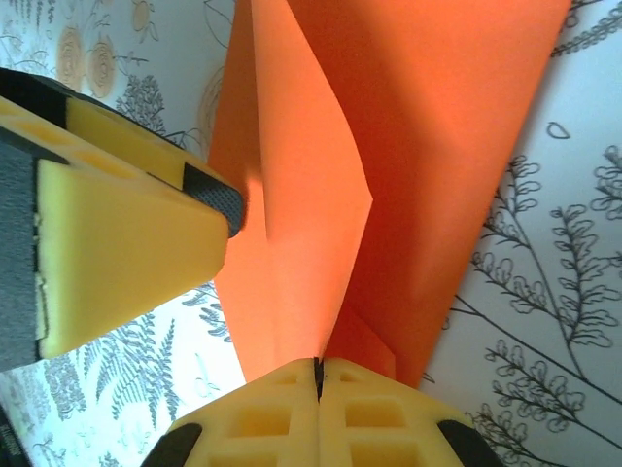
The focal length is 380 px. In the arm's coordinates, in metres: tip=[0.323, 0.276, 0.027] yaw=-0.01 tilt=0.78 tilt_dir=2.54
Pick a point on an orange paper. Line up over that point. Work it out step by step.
Orange paper: pixel (396, 101)
Spot straight below the gripper: (351, 360)
Error right in the image ≈ 0.017 m
Error up in the image ≈ 0.065 m
Image right, in the arm's axes = (cos(yaw), sin(yaw)) = (cos(-0.01), sin(-0.01)) = (1.000, -0.010)
Image up, in the arm's axes = (-sin(yaw), cos(yaw)) = (0.010, 1.000)
Move = error right · image right + error up · image up = 0.017 · (1.000, -0.010) + 0.065 · (0.010, 1.000) = (0.018, 0.065) m
Target = tip + move = (0.323, 0.276) + (0.018, 0.065) = (0.341, 0.341) m
Distance to move = √(0.018² + 0.065²) = 0.067 m
Already lined up (within 0.02 m)? 0.067 ≥ 0.02, so no
